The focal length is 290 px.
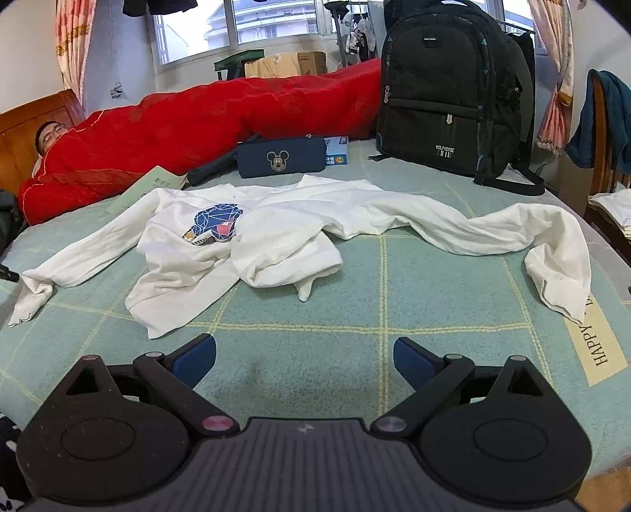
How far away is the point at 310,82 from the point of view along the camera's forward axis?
775 mm

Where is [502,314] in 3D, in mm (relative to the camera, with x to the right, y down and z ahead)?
(194, 43, 240)

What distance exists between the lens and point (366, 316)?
0.261 metres

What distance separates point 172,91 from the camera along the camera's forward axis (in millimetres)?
2102

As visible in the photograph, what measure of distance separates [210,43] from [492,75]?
8.426 ft

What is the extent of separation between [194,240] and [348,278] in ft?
0.599

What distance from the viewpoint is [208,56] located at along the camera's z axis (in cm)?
196.5

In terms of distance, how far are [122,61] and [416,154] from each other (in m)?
2.428

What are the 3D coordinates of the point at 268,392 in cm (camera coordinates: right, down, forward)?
(-2.8, 9.4, 21.1)

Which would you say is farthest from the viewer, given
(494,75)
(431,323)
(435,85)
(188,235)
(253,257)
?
(435,85)

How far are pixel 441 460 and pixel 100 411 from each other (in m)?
0.074

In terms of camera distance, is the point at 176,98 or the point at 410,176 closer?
the point at 410,176

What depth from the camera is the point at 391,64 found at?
54.6 cm

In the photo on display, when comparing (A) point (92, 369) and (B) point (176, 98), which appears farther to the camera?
(B) point (176, 98)

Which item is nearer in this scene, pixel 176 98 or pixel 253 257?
pixel 253 257

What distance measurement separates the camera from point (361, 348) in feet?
0.767

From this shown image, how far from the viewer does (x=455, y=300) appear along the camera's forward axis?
26.3 centimetres

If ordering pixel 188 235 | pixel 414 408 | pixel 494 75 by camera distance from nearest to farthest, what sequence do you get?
pixel 414 408 → pixel 188 235 → pixel 494 75

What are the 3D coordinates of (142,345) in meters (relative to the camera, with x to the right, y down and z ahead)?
(-0.163, 0.075, 0.256)

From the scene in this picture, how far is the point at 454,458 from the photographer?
0.042m

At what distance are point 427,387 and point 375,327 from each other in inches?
7.16

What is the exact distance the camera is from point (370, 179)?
528 millimetres

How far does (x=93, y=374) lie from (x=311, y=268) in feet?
0.678
